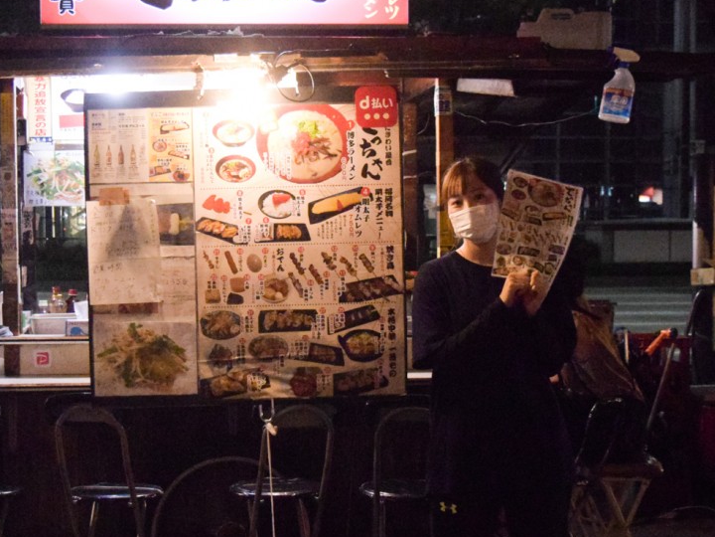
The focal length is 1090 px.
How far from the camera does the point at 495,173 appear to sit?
4.50 metres

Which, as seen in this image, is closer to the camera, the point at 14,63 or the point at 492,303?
the point at 492,303

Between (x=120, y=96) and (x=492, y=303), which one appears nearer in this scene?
(x=492, y=303)

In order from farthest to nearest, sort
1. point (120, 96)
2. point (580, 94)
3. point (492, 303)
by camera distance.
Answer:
point (580, 94)
point (120, 96)
point (492, 303)

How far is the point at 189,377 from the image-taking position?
5.44 meters

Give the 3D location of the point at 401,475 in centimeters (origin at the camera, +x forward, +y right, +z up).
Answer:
(604, 24, -114)

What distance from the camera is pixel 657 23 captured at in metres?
44.4

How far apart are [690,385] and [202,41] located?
5760 millimetres

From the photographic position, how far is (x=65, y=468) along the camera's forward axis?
190 inches

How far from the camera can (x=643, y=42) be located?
44.5m

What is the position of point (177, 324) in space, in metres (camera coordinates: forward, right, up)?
(5.45, -0.91, -0.28)

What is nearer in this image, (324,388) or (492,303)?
(492,303)

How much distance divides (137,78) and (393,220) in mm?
2074

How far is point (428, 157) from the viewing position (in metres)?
11.6

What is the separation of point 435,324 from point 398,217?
53.3 inches

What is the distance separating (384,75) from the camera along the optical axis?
19.0 ft

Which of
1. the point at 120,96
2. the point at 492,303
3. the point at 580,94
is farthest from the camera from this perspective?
the point at 580,94

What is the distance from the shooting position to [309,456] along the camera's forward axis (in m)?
6.05

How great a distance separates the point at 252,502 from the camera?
4993mm

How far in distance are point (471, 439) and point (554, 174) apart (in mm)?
40887

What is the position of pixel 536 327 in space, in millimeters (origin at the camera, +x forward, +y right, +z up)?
(4335, 694, -232)

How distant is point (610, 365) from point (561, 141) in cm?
3880

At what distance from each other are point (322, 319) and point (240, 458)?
814 mm
